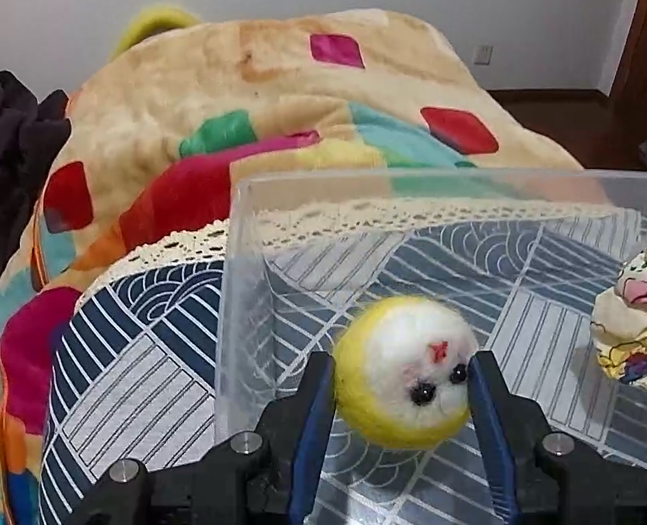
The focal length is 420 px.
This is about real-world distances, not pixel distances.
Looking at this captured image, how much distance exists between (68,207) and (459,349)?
0.52 meters

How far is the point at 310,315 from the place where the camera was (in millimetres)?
213

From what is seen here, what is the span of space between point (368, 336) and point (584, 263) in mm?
195

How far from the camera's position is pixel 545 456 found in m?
0.07

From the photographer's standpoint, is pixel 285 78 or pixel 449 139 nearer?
pixel 449 139

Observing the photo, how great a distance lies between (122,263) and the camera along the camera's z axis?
253 millimetres

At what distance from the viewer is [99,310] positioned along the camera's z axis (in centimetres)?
22.3

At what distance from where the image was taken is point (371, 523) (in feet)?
0.46

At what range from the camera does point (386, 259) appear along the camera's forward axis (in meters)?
0.24

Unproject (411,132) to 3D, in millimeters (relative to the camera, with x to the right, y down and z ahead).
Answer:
(89, -137, 422)

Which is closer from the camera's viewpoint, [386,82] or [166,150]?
[166,150]

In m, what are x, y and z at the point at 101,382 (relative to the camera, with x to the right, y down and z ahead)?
(-0.115, 0.059, 0.186)

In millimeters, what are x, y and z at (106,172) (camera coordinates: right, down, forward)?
(-277, -109, 473)

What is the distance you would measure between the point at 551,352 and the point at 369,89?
43.9 centimetres

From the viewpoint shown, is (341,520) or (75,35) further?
(75,35)

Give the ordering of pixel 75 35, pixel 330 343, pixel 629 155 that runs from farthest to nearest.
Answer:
1. pixel 629 155
2. pixel 75 35
3. pixel 330 343

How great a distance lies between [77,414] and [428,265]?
20.8 centimetres

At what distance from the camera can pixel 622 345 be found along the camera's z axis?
0.460ft

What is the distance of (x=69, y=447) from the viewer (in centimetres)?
16.2

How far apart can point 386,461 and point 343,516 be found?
30mm

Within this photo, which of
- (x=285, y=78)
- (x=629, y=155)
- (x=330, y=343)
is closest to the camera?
(x=330, y=343)

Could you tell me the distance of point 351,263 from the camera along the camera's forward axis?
236 mm

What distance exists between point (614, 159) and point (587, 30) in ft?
2.36
